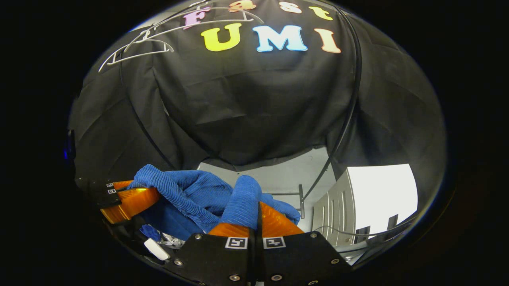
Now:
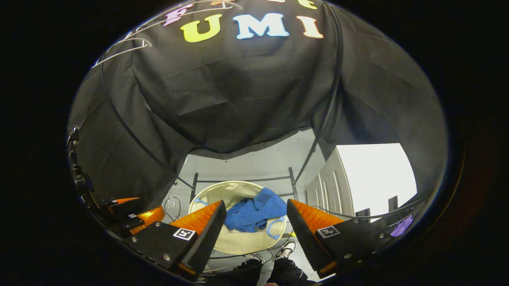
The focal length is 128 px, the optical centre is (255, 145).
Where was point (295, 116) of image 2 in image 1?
[309, 134]
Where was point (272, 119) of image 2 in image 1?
[288, 136]
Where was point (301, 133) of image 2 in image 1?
[314, 151]
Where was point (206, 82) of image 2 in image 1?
[225, 94]
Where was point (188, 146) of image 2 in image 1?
[202, 155]
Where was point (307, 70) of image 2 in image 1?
[325, 88]
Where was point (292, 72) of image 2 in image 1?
[309, 89]
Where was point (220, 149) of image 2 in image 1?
[233, 161]
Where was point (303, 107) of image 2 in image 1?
[318, 125]
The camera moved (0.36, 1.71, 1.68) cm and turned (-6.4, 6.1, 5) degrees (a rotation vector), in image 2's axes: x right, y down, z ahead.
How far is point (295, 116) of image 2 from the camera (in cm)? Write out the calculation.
Match in image 1: (309, 134)
Lens distortion: too large to triangulate
Estimated depth: about 106.7 cm
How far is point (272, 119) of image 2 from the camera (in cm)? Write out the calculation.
Match in image 1: (288, 136)
Lens distortion: small
Without the rotation = (288, 136) rotated by (6.4, -6.1, -5) degrees = (273, 120)
Disparity in x = 273 - 272 = 1 px, too small to triangulate
Estimated depth: about 102.1 cm
